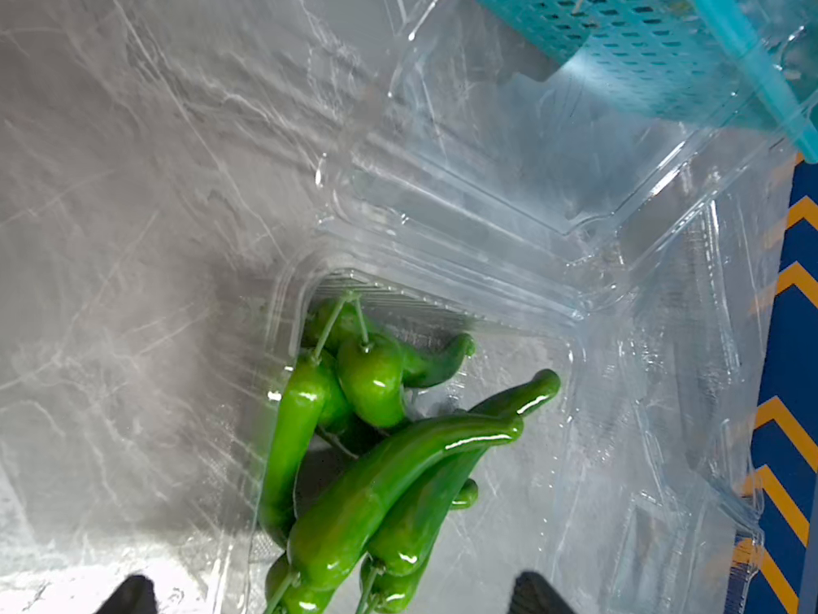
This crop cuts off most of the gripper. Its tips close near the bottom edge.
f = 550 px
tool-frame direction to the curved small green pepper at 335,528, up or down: down
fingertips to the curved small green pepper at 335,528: 9.3 cm
